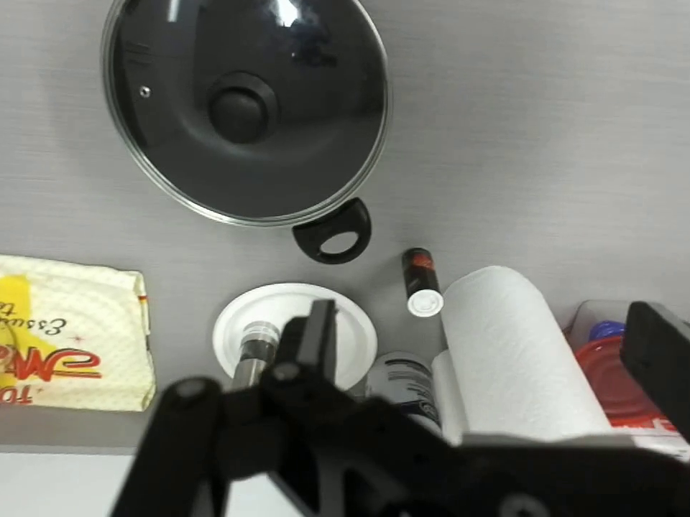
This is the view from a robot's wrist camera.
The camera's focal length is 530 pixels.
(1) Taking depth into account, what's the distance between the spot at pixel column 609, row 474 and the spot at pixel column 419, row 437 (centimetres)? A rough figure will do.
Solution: 3 centimetres.
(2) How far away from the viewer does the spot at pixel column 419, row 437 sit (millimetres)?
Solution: 88 millimetres.
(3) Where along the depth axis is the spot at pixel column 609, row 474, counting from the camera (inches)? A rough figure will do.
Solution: 3 inches.
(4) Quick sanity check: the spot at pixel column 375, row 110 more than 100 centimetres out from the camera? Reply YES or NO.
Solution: NO.
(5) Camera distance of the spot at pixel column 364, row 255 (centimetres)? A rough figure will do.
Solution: 68 centimetres.
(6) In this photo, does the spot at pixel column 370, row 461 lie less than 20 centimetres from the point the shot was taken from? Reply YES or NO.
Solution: YES.
